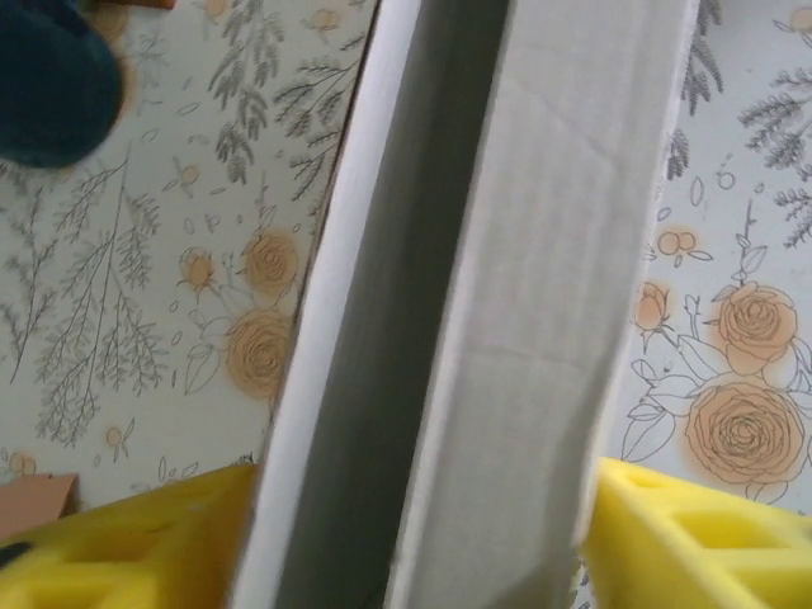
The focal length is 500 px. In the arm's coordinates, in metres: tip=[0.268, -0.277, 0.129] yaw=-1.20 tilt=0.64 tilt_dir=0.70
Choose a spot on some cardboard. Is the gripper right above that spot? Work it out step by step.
Cardboard: at (38, 500)
Going straight down, the gripper lands at: (419, 486)
Offset right in the image: about -0.210 m
Offset up in the image: about -0.034 m
Image right, in the arm's axes = (cos(yaw), sin(yaw)) = (cos(-1.20), sin(-1.20)) = (0.362, -0.932)
Image up, in the arm's axes = (-sin(yaw), cos(yaw)) = (0.932, 0.362)
Move = offset right * image right + offset up * image up = -0.210 * (0.362, -0.932) + (-0.034) * (0.932, 0.362) = (-0.108, 0.183) m
Target = tip + move = (0.268, -0.277) + (-0.108, 0.183) = (0.160, -0.094) m
Length of the move = sqrt((-0.108)^2 + 0.183^2) = 0.212 m
Lined up (within 0.02 m)? 0.212 >= 0.02, so no
